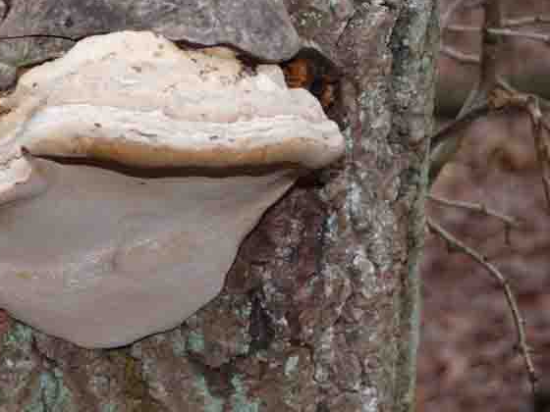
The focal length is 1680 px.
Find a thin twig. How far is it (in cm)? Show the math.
Position in the image: (506, 292)
Endpoints: (431, 220), (537, 385)
Size in the image = √((537 - 431)² + (385 - 220)²) = 196 px
Actual size ≈ 12.2 cm
Distance = focal length × actual size / size in the image = 1680 × 12.2 / 196 = 104.6 cm
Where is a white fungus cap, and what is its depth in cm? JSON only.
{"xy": [126, 184], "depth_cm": 68.3}
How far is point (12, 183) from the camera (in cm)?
67.4
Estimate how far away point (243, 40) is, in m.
0.695
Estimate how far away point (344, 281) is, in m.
0.766
